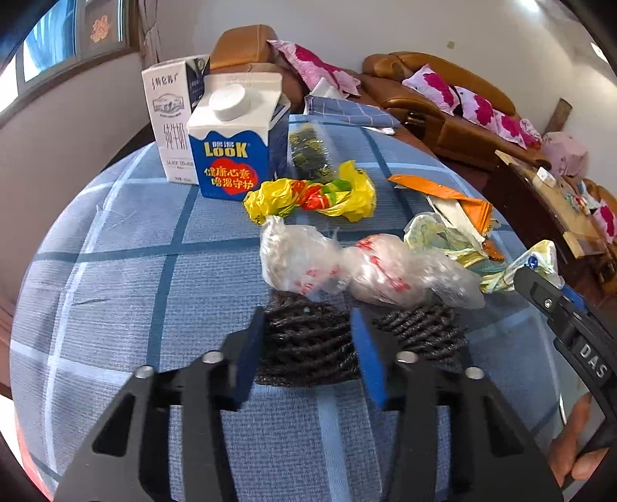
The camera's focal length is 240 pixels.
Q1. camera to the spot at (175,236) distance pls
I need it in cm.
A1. It's 17.7 cm away.

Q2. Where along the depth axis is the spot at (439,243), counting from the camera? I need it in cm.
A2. I'd estimate 14.8 cm.

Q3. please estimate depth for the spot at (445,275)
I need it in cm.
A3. About 12.2 cm.

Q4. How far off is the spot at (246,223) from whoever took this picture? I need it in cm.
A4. That's 19.2 cm.

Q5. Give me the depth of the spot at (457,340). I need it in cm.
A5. Roughly 11.2 cm from the viewpoint.

